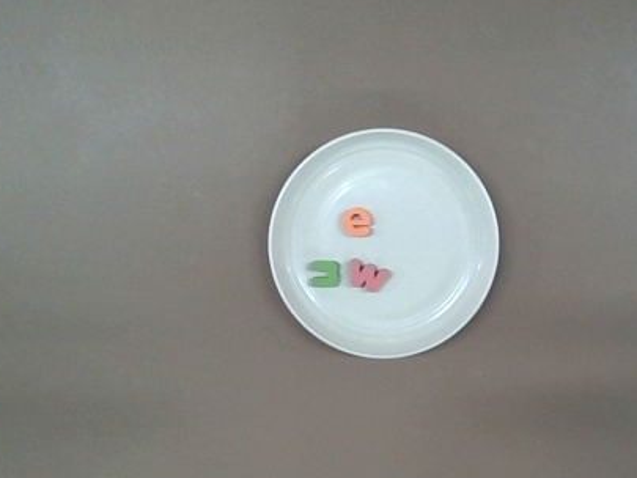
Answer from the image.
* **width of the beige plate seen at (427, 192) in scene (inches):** 7.9
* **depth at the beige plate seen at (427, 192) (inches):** 21.0
